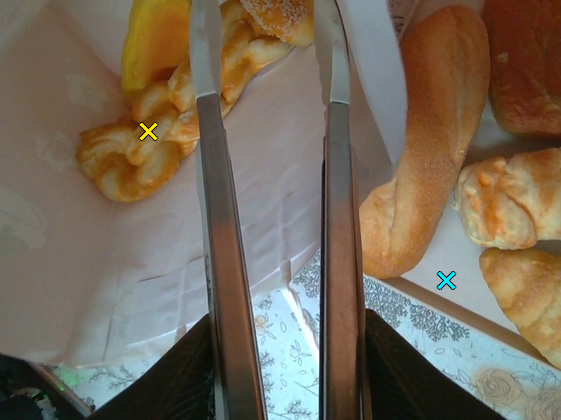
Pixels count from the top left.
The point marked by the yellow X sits 0.20 meters from the camera.
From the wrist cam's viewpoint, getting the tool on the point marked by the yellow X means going up.
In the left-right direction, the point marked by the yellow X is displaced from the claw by 0.08 meters left.
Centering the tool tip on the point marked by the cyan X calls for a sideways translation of 0.12 meters right.
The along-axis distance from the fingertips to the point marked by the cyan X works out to 0.14 meters.
